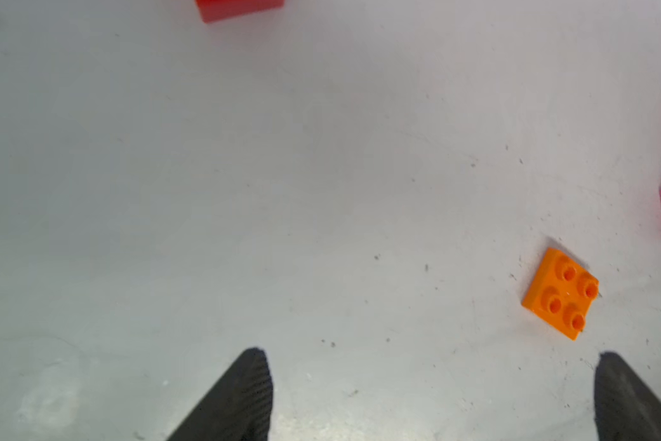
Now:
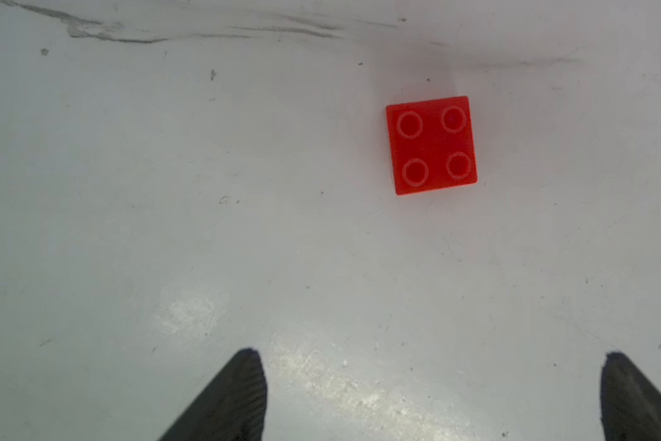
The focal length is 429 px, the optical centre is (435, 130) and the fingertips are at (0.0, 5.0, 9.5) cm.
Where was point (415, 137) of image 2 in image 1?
out of view
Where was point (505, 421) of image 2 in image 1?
[375, 244]
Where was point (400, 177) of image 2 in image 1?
out of view
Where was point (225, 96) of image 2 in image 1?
out of view
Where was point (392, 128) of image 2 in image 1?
out of view
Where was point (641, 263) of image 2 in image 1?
[473, 73]
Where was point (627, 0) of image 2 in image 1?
out of view
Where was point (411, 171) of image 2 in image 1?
out of view
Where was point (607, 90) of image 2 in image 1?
out of view
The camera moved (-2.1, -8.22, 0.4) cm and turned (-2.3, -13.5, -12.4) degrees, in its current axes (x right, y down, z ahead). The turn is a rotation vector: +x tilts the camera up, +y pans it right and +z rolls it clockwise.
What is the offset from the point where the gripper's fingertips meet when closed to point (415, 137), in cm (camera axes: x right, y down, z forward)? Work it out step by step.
Same point in image 1: out of view, so can't triangulate
Estimated depth ≈ 15.7 cm
Right of the camera = (x − centre x) × depth ÷ focal length = (415 − 435) × 15.7 ÷ 429 = -0.7 cm
Down from the camera = (y − centre y) × depth ÷ focal length = (137 − 130) × 15.7 ÷ 429 = 0.3 cm
Offset = (right, down, depth) − fingertips = (-0.7, 0.3, 15.7) − (0.0, 5.0, 9.5) = (-0.7, -4.7, 6.2) cm
Would closing now pinch that exact spot? no
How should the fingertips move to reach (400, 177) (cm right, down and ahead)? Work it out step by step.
Same point in image 1: out of view, so can't triangulate
Estimated depth ≈ 15.7 cm
Right of the camera = (x − centre x) × depth ÷ focal length = (400 − 435) × 15.7 ÷ 429 = -1.3 cm
Down from the camera = (y − centre y) × depth ÷ focal length = (177 − 130) × 15.7 ÷ 429 = 1.7 cm
Offset = (right, down, depth) − fingertips = (-1.3, 1.7, 15.7) − (0.0, 5.0, 9.5) = (-1.3, -3.3, 6.2) cm
Would closing now pinch that exact spot? no
